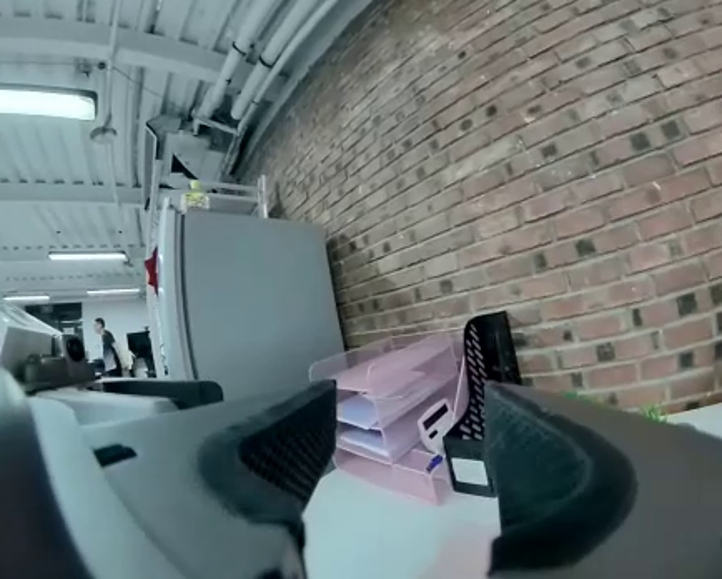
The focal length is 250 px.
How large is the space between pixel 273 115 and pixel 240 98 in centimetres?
30.4

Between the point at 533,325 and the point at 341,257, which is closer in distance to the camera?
the point at 533,325

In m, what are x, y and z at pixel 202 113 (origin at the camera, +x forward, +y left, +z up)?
(1.397, 1.151, 1.151)

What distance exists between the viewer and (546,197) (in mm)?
437

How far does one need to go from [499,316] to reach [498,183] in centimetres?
32.8

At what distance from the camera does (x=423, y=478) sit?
445 mm

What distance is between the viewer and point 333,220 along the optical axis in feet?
3.36

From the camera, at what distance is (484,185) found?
0.54m

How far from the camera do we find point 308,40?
3.572ft

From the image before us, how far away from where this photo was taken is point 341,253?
99.7 centimetres

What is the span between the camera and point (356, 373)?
626 mm

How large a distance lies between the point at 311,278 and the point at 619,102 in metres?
1.00

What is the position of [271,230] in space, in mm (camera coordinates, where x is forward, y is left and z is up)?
(821, 299, 190)

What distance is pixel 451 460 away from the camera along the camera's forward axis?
1.299 ft

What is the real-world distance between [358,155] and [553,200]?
2.318 ft

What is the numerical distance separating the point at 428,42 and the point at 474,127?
0.41 metres

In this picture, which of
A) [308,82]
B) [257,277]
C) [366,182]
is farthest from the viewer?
[308,82]

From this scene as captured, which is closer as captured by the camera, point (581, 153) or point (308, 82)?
point (581, 153)

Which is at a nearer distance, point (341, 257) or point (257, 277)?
point (257, 277)

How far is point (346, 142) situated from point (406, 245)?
0.54m

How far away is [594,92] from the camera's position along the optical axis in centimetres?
30.0

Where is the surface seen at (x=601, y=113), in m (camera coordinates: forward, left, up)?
(0.304, -0.500, 0.371)

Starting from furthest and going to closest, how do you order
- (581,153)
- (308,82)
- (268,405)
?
1. (308,82)
2. (581,153)
3. (268,405)
